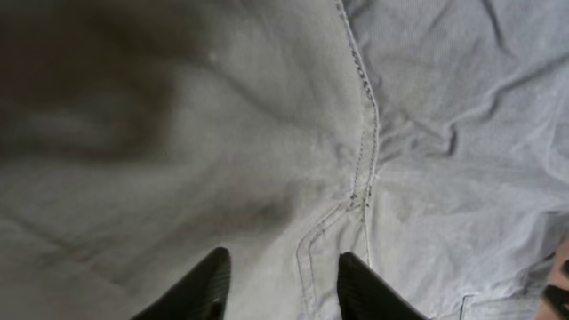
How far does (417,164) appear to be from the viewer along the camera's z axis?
0.171 m

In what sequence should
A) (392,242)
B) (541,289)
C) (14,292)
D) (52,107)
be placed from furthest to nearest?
(541,289) > (392,242) > (14,292) > (52,107)

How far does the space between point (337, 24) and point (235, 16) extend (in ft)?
0.141

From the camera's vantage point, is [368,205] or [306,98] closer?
[306,98]

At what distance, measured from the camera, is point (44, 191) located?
112mm

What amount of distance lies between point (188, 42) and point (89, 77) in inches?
1.44

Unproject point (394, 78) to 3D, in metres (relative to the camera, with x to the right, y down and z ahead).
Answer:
(0.053, -0.040, 0.141)

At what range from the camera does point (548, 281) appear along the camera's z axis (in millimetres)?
306

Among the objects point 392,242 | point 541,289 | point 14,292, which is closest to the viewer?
point 14,292

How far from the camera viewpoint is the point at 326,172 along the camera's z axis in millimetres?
152

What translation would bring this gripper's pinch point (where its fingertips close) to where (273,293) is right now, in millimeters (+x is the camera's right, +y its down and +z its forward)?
(-7, 49, 83)

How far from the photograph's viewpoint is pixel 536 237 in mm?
261

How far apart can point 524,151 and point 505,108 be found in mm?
49

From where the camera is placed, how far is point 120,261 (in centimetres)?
13.5

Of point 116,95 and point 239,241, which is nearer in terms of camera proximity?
point 116,95

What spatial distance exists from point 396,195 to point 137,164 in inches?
5.62

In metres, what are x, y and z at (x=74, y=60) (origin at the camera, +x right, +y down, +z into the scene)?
(-0.072, -0.034, 0.097)

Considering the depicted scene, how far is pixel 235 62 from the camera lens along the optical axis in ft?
0.375

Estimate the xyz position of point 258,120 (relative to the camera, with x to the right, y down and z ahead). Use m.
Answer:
(-0.012, -0.018, 0.128)

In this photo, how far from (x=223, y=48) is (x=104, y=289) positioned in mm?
127

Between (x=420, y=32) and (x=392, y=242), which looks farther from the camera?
(x=392, y=242)

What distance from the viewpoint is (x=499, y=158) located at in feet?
0.638

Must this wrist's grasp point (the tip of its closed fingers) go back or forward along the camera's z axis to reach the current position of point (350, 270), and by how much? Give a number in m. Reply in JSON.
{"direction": "back", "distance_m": 0.017}

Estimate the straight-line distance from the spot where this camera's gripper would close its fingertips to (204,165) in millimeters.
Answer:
58

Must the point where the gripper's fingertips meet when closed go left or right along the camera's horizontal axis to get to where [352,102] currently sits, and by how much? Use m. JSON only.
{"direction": "right", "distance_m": 0.033}

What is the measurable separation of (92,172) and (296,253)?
11.2 centimetres

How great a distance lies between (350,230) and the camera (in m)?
0.177
